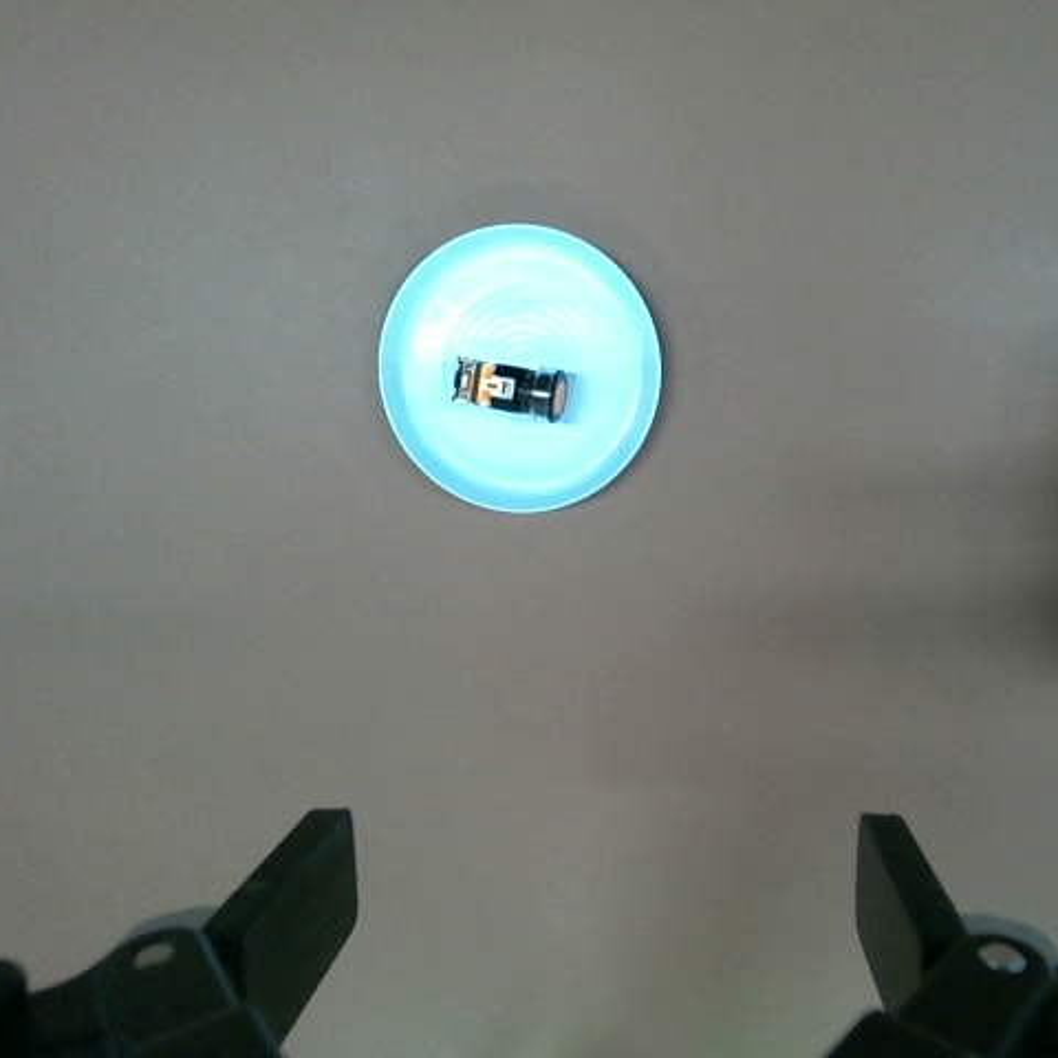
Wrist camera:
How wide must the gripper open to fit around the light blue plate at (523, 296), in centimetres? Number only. 18.5
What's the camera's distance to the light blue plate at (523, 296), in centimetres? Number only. 56.2
